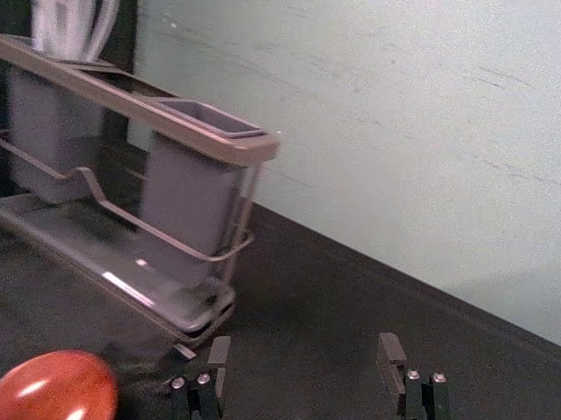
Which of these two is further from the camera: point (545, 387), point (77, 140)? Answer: point (545, 387)
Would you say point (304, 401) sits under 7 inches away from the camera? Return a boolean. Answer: false
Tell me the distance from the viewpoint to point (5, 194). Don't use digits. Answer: fourteen inches
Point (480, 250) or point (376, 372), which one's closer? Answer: point (376, 372)
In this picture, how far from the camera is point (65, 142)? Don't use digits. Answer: eleven inches
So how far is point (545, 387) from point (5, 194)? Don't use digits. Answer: twenty-three inches
